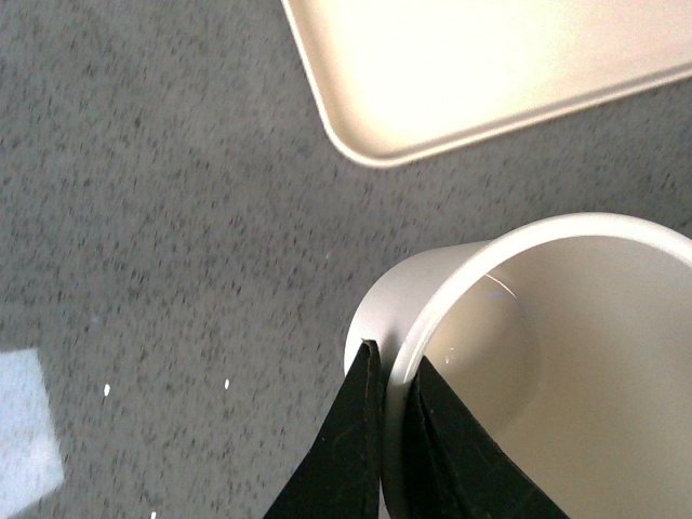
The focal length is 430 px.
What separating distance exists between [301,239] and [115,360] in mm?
114

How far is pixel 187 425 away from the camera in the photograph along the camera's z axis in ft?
0.71

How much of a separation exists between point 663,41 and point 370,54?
0.17 metres

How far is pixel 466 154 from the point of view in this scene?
245mm

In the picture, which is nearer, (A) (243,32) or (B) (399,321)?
(B) (399,321)

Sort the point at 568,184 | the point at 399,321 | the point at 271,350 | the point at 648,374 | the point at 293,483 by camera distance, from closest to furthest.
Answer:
1. the point at 293,483
2. the point at 399,321
3. the point at 648,374
4. the point at 271,350
5. the point at 568,184

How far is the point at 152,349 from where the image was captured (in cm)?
22.1

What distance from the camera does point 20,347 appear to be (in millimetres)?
218

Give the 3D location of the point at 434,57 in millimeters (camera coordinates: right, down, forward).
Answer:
(52, -123, 253)

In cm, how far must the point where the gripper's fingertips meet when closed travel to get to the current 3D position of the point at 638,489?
8.2

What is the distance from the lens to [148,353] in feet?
0.72

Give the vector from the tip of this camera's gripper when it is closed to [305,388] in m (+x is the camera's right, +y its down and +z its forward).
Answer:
(-0.029, 0.042, 0.120)

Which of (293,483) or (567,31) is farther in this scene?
(567,31)

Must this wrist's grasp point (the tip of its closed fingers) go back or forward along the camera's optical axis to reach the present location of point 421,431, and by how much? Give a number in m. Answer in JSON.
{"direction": "back", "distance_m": 0.030}

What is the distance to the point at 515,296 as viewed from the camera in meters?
0.18

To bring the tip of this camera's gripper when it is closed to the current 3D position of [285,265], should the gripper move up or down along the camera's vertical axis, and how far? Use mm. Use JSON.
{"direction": "up", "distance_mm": 22}

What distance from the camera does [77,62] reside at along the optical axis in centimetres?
24.6

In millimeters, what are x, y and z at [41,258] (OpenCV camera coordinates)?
(-161, -4, 226)

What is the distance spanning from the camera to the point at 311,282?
0.23 m

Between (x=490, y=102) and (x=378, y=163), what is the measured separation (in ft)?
0.26

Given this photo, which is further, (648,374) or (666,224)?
(666,224)

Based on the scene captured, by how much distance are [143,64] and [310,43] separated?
0.320 ft

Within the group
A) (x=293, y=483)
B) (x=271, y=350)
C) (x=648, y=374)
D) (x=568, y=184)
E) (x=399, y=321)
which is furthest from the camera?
(x=568, y=184)

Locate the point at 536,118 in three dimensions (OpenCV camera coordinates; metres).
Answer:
(0.108, -0.083, 0.242)

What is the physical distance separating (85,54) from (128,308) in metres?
0.15

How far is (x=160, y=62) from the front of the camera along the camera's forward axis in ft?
0.81

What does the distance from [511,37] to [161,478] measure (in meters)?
0.31
